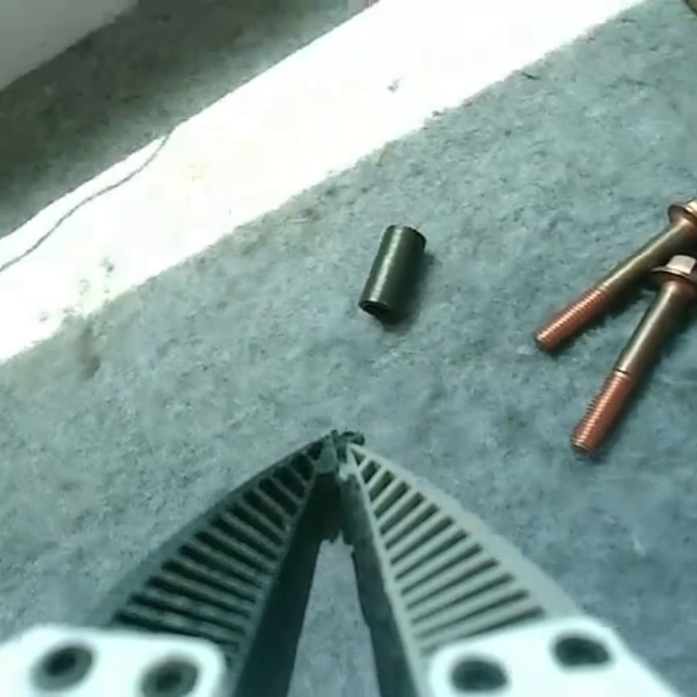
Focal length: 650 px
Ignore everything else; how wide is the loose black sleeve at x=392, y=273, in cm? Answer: Approximately 2 cm.
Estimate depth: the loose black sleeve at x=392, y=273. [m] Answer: Estimated at 0.25 m.
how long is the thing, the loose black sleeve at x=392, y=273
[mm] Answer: I'd put the loose black sleeve at x=392, y=273 at 38 mm.
